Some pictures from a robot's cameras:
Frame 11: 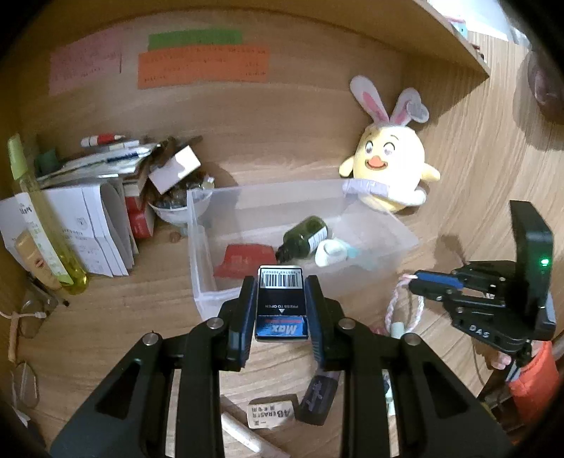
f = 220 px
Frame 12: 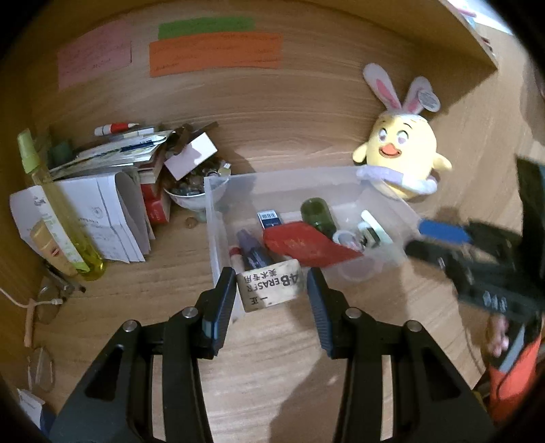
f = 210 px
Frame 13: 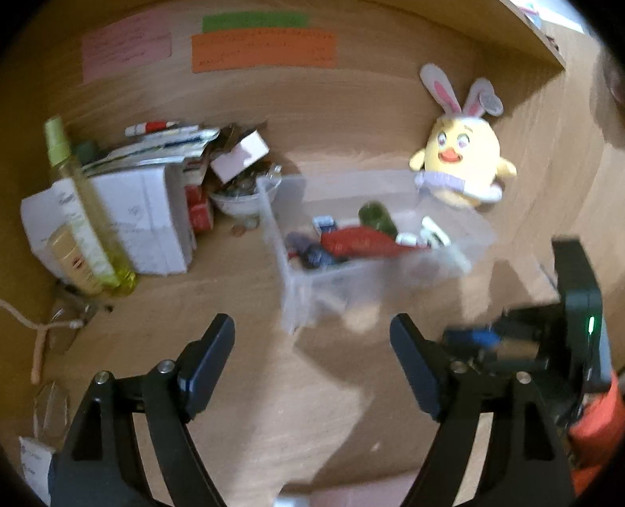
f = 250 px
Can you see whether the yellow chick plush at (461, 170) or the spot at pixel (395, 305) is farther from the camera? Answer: the yellow chick plush at (461, 170)
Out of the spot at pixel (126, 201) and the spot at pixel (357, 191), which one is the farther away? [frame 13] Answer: the spot at pixel (357, 191)
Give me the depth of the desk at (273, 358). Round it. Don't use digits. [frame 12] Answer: seventeen centimetres
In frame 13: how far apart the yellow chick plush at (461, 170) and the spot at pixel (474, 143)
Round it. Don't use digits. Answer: six centimetres
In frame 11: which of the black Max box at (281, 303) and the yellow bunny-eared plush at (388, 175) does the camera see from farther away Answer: the yellow bunny-eared plush
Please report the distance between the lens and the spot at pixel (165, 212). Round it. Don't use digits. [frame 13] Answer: twenty centimetres
